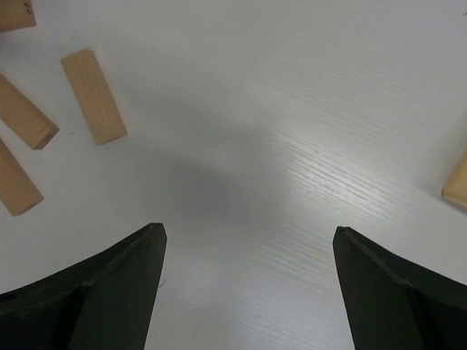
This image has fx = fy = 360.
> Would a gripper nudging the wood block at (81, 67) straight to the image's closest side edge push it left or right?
Left
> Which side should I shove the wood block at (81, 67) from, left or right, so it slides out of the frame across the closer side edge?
Right
